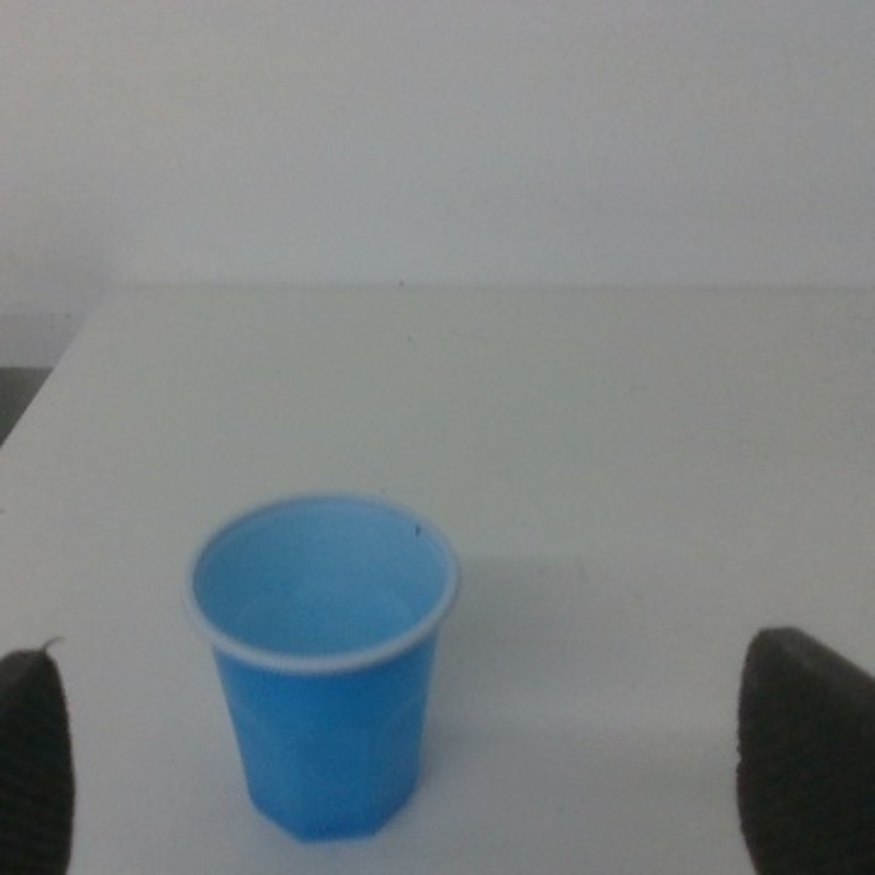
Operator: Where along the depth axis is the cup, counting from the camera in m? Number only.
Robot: 0.308
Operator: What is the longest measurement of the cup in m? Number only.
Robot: 0.091
